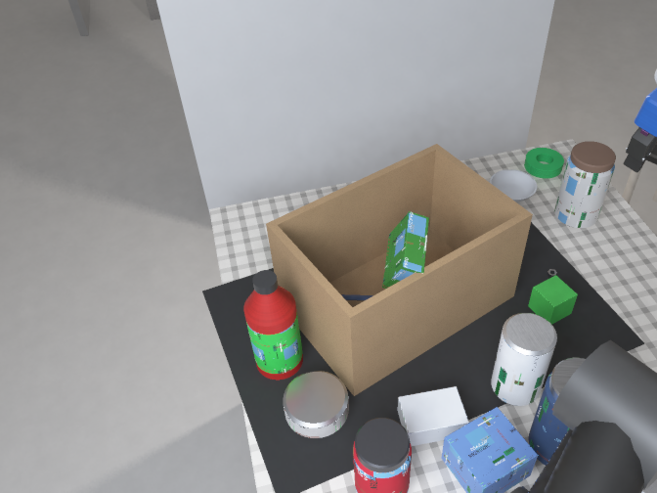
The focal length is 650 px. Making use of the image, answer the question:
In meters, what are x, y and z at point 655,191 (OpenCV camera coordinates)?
(1.256, -0.212, 2.440)

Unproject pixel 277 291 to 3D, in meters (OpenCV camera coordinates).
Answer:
(-0.064, 0.057, 0.817)

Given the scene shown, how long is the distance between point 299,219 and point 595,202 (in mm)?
496

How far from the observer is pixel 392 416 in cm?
85.5

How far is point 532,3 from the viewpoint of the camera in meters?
1.24

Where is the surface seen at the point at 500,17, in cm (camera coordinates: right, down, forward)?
(33.1, -44.3, 124.0)

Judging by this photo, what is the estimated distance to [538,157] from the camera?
3.958ft

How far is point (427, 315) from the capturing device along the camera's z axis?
0.86 m

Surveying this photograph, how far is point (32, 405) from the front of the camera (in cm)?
197.9

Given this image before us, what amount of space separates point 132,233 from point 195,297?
0.44m

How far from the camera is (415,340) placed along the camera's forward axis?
34.87 inches

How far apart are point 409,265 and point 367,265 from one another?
248mm

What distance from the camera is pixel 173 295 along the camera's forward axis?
2.25m

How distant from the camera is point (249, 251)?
3.568 ft

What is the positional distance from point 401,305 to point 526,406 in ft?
0.74

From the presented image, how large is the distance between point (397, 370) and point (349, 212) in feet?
0.77

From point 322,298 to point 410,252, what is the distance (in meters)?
0.12

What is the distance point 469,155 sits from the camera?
146.7 cm
